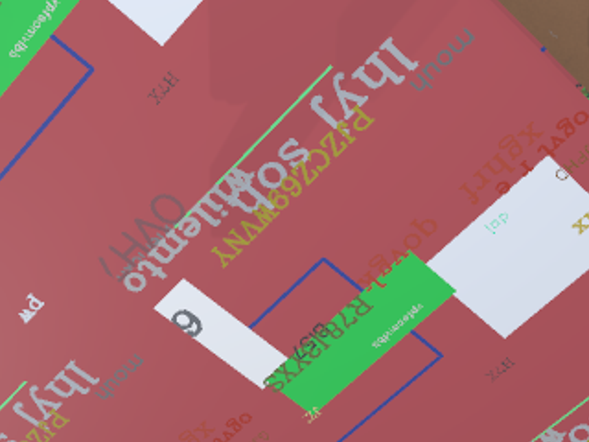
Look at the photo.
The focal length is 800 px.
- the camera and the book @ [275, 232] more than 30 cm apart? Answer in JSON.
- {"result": false}
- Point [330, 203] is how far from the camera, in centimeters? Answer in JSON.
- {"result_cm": 16.4}
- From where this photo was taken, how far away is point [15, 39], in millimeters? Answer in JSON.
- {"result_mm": 145}
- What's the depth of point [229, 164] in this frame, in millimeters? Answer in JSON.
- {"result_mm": 159}
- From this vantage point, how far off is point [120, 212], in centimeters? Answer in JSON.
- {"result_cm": 16.2}
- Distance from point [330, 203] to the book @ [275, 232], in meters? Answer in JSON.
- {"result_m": 0.013}
